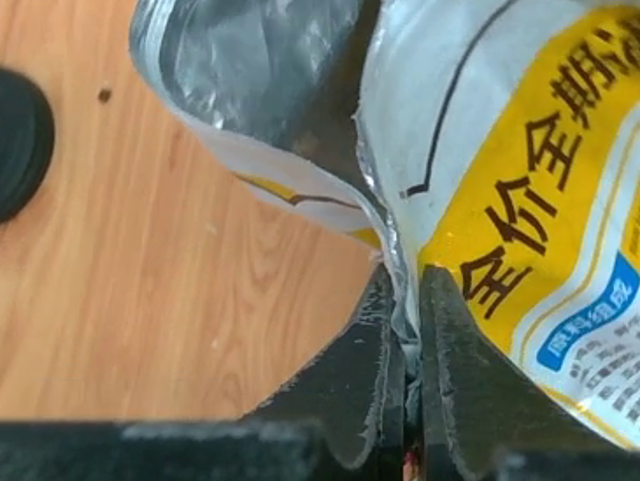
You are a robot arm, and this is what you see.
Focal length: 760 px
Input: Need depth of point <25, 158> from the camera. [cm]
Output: 48.8
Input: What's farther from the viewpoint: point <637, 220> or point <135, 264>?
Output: point <135, 264>
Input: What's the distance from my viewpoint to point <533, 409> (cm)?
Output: 8.5
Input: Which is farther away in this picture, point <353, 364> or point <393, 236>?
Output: point <393, 236>
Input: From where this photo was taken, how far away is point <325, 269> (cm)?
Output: 41.9
